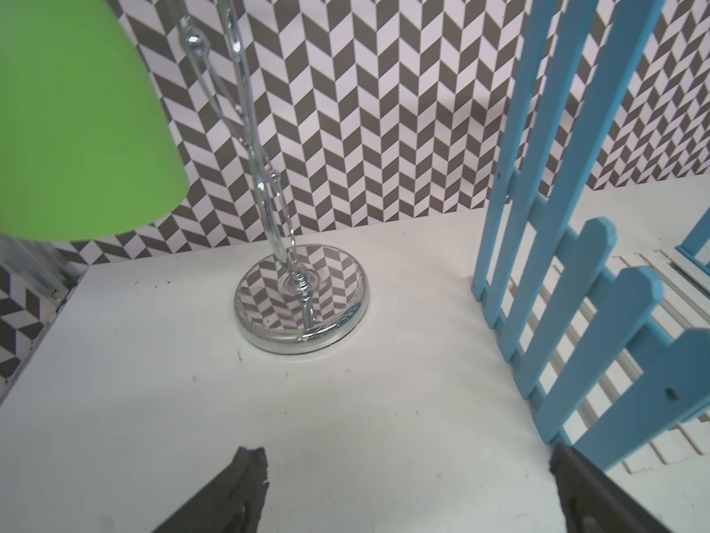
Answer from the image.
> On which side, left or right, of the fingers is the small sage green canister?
Left.
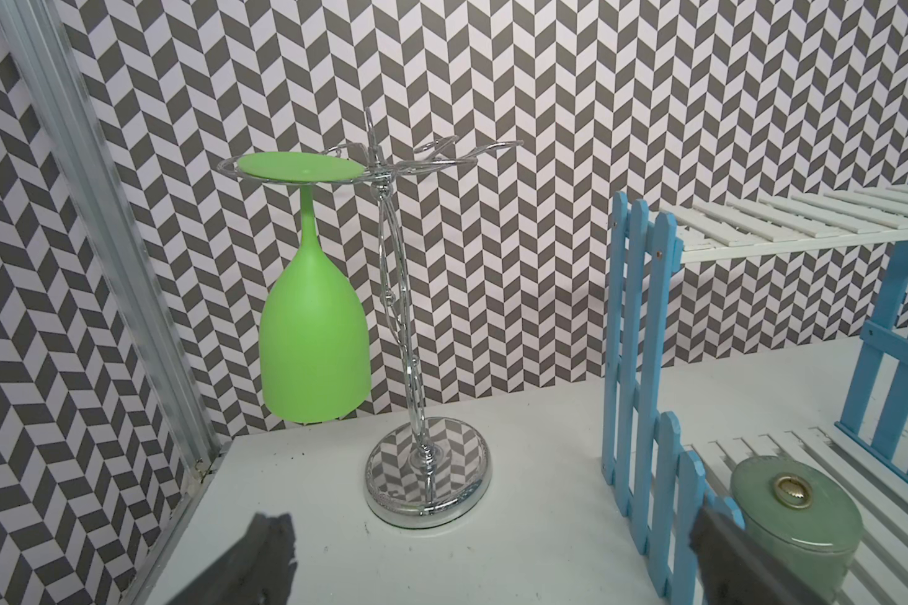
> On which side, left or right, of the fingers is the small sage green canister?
Right.
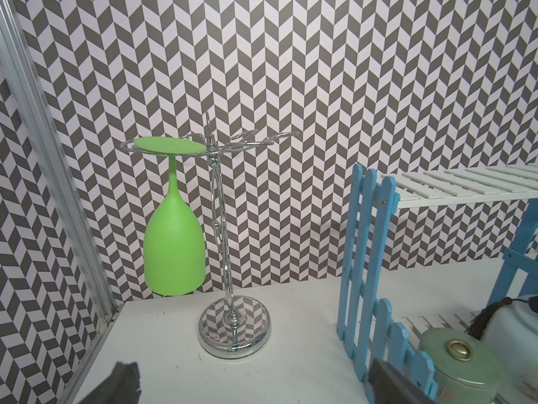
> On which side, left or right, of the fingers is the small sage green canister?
Right.
